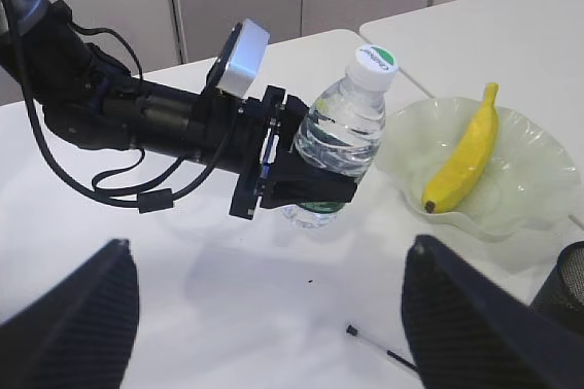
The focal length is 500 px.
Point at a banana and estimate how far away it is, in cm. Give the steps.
Pixel: (459, 174)
Edges: (458, 145), (486, 162)
Size in pixels = sqrt((486 - 458)^2 + (162 - 145)^2) = 33 px
True size ≈ 3.6 cm
Depth = focal length * true size / size in pixels = 500 * 3.6 / 33 = 54.5 cm
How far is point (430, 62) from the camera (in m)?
0.824
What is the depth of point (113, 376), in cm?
10.3
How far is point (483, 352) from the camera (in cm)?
8.1
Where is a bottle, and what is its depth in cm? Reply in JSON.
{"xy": [338, 136], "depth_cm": 36.2}
